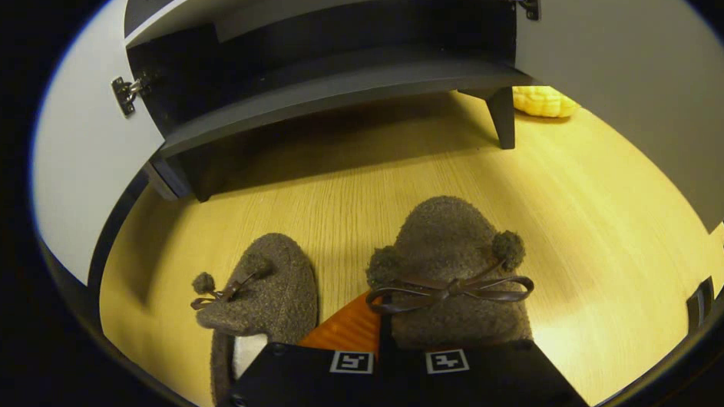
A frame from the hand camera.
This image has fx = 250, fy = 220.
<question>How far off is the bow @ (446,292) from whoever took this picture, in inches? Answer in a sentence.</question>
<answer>In this image, the depth of the bow @ (446,292) is roughly 4.1in.</answer>
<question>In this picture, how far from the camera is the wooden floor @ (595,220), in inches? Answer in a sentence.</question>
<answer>Relative to the camera, the wooden floor @ (595,220) sits at a depth of 7.2in.</answer>
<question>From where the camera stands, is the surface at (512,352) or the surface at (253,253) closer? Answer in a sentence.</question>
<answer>The nearer to the camera, of the surface at (512,352) and the surface at (253,253), is the surface at (512,352).</answer>
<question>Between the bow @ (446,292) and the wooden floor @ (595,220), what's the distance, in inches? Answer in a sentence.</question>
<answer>The Euclidean distance from the bow @ (446,292) to the wooden floor @ (595,220) measures 9.1in.</answer>
